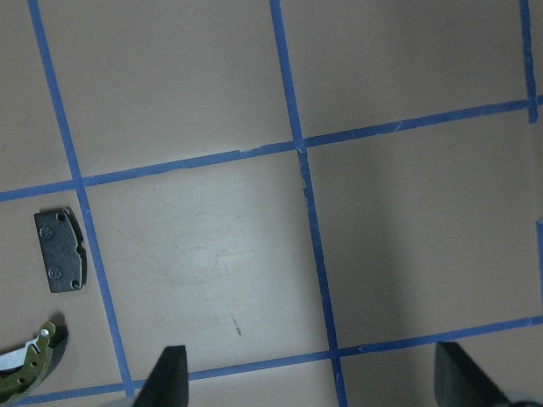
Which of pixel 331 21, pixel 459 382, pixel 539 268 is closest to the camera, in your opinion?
pixel 459 382

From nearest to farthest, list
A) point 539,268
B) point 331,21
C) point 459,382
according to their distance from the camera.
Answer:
point 459,382
point 331,21
point 539,268

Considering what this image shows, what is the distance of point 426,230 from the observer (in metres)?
0.436

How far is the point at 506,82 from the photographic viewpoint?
16.19 inches

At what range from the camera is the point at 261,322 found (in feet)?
1.499

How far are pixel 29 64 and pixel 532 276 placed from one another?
1.908 feet

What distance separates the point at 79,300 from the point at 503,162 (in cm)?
48.4

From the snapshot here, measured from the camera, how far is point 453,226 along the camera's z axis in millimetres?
435

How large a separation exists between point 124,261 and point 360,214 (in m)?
0.265

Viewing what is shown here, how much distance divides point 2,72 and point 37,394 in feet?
1.194

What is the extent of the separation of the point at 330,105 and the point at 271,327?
0.825ft

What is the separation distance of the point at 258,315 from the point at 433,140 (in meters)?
0.267

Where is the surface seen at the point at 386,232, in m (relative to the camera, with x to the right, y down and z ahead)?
(0.124, 0.031, 0.438)

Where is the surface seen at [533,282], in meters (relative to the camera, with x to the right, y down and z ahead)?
(0.288, 0.086, 0.441)

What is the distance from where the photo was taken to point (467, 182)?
0.427 m

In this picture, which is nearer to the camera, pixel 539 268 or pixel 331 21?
pixel 331 21

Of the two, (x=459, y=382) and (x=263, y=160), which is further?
(x=263, y=160)

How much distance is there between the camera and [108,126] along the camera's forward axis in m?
0.430

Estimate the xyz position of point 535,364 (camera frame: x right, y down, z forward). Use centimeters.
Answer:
(30.0, 18.3, 45.4)

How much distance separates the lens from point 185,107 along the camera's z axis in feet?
1.396

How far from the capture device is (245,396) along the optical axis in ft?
1.544

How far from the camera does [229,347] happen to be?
462mm
